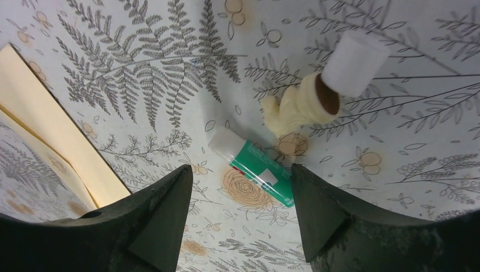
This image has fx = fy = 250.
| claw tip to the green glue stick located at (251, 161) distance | 0.8 centimeters |
